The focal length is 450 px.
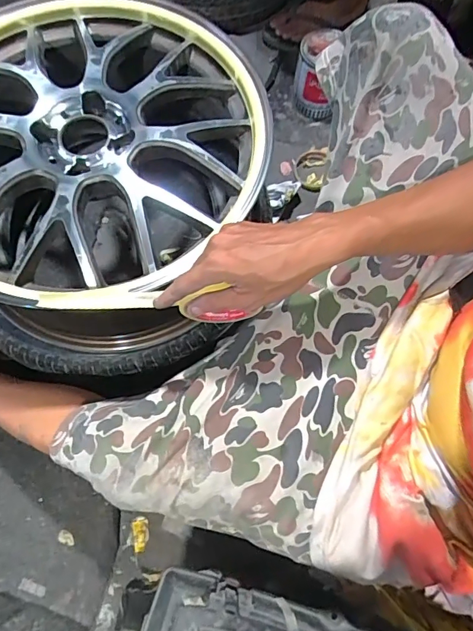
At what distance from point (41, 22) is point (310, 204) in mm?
536

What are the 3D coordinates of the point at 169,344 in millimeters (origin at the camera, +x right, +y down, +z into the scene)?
(-100, 43, 667)

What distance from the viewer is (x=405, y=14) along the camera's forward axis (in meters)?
0.458

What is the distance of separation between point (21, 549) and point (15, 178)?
1.854 ft

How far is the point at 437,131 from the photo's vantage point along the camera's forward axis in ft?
1.533

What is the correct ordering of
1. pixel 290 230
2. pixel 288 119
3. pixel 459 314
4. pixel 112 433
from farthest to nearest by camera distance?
pixel 288 119 → pixel 112 433 → pixel 459 314 → pixel 290 230

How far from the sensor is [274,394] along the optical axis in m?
0.478

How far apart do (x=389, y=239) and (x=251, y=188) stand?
0.195 m

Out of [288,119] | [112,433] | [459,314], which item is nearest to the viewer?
[459,314]

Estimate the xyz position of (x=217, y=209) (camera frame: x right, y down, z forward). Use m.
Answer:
(-0.033, -0.180, 0.766)

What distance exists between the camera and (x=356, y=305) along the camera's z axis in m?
0.482

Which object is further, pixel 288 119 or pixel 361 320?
pixel 288 119

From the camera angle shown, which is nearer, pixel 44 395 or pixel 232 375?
pixel 232 375

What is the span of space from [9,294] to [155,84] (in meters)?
0.316

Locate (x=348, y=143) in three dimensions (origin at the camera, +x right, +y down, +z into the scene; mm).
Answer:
(124, -189, 494)

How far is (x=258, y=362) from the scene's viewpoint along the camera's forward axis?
0.493m

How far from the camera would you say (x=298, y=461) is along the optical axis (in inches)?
18.42

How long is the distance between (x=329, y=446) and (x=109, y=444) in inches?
9.41

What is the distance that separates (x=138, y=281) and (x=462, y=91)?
0.391 metres

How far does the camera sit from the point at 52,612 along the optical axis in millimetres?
681

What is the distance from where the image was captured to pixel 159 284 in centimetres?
48.3

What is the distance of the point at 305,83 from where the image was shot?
2.839 ft

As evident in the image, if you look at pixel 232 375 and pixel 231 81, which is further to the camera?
pixel 231 81
